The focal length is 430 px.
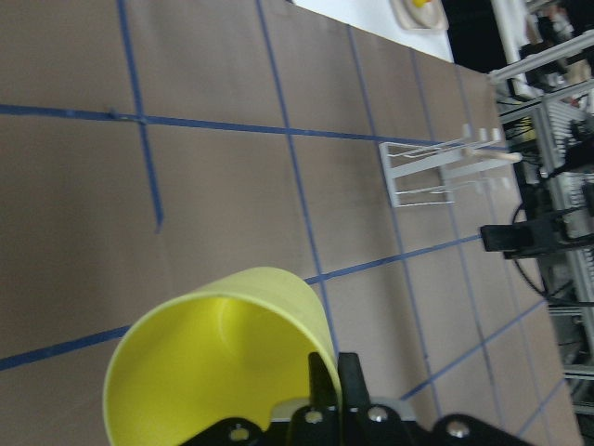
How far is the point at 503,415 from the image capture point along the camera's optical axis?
79.2 cm

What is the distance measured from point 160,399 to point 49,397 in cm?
29.5

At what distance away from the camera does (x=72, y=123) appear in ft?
1.444

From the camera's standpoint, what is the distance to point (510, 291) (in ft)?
2.866

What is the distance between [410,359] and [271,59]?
0.496 m

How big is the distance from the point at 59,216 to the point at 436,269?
58.0cm

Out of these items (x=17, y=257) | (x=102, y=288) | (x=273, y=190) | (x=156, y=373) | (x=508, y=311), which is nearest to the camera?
(x=156, y=373)

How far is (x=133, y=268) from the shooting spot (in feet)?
1.482

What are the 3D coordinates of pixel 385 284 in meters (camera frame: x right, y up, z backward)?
(0.134, -0.093, -0.668)

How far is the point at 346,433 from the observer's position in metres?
0.113

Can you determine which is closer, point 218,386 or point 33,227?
point 218,386

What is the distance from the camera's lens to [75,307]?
415 millimetres

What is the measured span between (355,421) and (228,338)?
115 millimetres

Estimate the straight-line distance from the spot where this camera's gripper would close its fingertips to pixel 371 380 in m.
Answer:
0.496

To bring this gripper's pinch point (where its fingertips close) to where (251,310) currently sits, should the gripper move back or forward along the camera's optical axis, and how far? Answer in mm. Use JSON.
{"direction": "forward", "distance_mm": 58}

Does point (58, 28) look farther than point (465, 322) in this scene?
No

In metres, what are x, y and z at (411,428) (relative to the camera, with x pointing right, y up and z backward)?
(0.030, -0.054, -0.114)

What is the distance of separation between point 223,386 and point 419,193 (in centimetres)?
61.8

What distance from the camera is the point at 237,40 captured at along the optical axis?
22.79 inches

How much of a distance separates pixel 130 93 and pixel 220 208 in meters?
0.163

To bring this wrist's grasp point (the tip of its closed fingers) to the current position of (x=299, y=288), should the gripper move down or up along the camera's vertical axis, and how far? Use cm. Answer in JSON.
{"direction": "up", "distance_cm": 3.0}

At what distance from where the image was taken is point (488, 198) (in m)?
0.885

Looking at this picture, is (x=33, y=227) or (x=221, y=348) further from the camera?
(x=33, y=227)

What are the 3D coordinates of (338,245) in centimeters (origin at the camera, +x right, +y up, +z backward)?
(5.6, -3.1, -62.3)

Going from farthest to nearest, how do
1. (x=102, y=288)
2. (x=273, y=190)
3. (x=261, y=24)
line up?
(x=261, y=24) > (x=273, y=190) > (x=102, y=288)

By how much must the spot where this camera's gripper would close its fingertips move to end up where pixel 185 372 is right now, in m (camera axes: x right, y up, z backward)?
(-0.061, -0.006, -0.024)

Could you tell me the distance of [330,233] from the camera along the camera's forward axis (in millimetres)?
618
